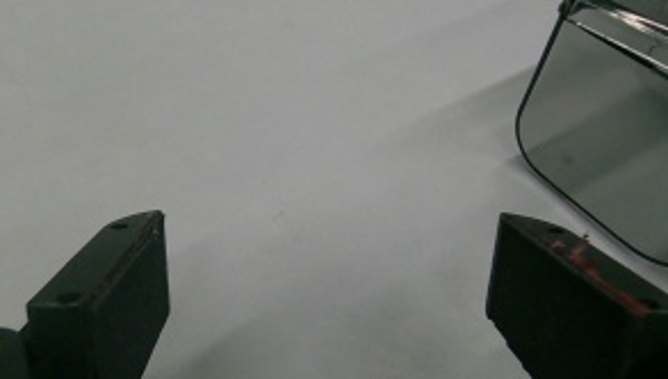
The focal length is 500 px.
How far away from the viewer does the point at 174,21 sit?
19.2 cm

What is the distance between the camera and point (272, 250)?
0.424 ft

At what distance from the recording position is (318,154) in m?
0.153

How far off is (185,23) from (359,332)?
0.140 metres

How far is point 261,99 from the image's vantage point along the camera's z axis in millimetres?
167

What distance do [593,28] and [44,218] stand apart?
14.5cm

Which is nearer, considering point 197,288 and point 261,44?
point 197,288

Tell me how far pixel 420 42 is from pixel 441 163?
0.062m

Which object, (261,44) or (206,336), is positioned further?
(261,44)

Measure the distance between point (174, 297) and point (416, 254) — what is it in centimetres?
6.3

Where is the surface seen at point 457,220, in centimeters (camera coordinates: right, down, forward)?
(3.4, 0.9, 14.2)

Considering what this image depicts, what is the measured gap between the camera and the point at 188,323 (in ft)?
0.372

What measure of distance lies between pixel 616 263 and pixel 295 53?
0.446 feet

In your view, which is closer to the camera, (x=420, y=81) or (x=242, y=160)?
(x=242, y=160)

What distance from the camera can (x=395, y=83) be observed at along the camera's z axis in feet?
0.585

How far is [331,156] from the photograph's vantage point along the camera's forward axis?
153mm

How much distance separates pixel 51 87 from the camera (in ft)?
0.531

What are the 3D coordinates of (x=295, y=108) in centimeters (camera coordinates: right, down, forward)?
(-1.3, -2.7, 16.5)

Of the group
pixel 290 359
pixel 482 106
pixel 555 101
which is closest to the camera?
pixel 290 359

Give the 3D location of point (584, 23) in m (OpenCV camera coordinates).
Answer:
(0.057, -0.037, 0.121)

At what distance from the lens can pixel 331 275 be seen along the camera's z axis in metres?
0.126

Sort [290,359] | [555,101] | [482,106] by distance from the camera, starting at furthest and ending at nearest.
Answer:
[482,106]
[555,101]
[290,359]

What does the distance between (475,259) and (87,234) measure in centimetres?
10.4
